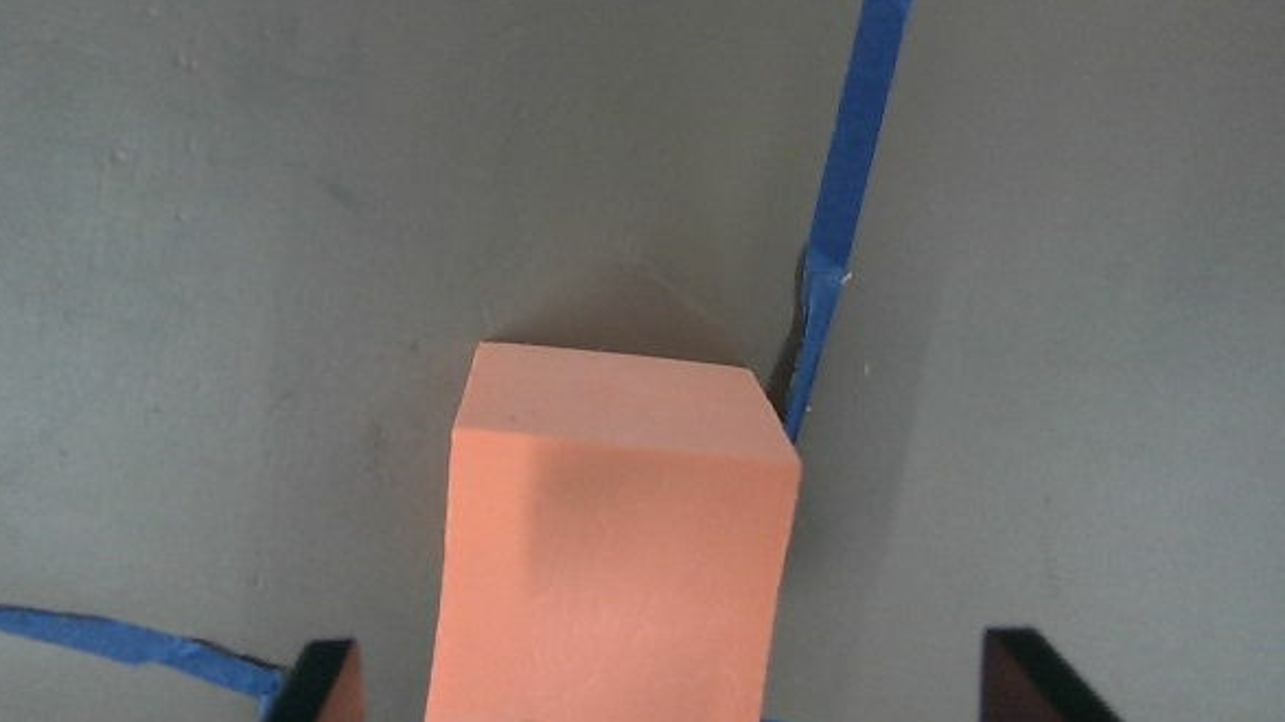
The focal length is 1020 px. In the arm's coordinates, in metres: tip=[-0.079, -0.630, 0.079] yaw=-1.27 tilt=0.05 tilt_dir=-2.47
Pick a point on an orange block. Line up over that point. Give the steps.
Orange block: pixel (624, 486)
Spot straight below the gripper: (655, 606)
Offset right in the image ≈ -0.006 m
Offset up in the image ≈ 0.023 m
Image right, in the arm's axes = (cos(yaw), sin(yaw)) = (cos(-1.27), sin(-1.27)) = (0.296, -0.955)
Image up, in the arm's axes = (-sin(yaw), cos(yaw)) = (0.955, 0.296)
Move = offset right · image right + offset up · image up = -0.006 · (0.296, -0.955) + 0.023 · (0.955, 0.296) = (0.020, 0.013) m
New position = tip + move = (-0.079, -0.630) + (0.020, 0.013) = (-0.059, -0.617) m
Length of the move = √(0.020² + 0.013²) = 0.024 m
Lined up before moving (within 0.02 m)? 0.024 ≥ 0.02, so no
